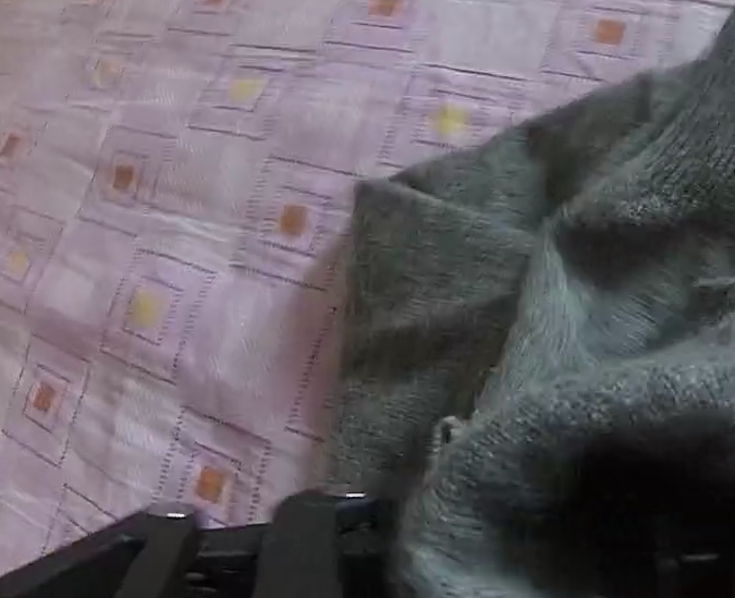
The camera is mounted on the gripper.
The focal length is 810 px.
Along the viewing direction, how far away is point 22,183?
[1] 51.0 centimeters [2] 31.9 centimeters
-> [2]
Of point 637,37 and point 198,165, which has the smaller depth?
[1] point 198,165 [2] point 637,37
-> [2]
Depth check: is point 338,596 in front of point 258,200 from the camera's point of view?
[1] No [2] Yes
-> [2]
